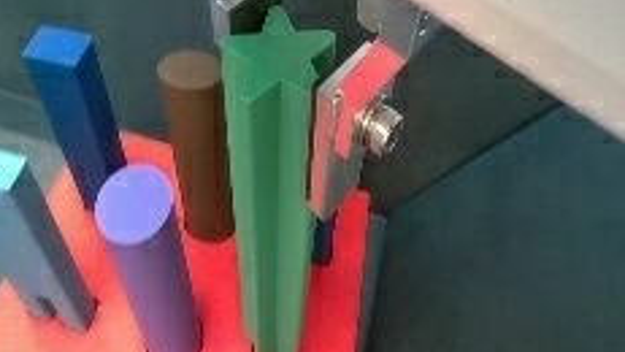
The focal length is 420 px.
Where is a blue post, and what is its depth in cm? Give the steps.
Location: (63, 66)
Endpoints: (53, 123), (110, 100)
Span in the image = sqrt((110 - 53)^2 + (123 - 100)^2) = 61 px
True span: about 3.4 cm
Depth = focal length * true span / span in the image = 420 * 3.4 / 61 = 23.4 cm
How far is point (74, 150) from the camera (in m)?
0.259
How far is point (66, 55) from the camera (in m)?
0.220
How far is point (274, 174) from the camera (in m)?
0.146
